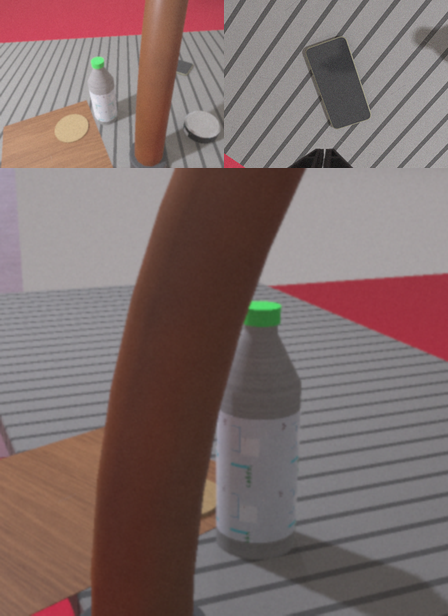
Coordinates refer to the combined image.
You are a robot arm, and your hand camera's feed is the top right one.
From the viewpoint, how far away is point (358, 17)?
1.129ft

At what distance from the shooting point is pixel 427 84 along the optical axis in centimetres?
36.0

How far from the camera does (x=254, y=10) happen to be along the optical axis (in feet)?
1.145

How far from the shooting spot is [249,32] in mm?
356

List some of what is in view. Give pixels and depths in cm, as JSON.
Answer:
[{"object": "phone", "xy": [338, 82], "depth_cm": 35.8}]

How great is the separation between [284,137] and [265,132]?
37mm

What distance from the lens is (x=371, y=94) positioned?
368 millimetres

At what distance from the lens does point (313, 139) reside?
389 millimetres

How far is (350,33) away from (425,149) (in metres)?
0.261

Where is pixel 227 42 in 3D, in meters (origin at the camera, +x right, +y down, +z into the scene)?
(-0.191, -0.074, 0.361)

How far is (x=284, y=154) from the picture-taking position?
0.397 metres

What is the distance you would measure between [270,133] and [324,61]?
17.5 cm

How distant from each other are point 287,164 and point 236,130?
0.118 metres

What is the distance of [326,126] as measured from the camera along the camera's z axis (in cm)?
38.3

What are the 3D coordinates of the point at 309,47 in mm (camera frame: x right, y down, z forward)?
(-45, -62, 349)
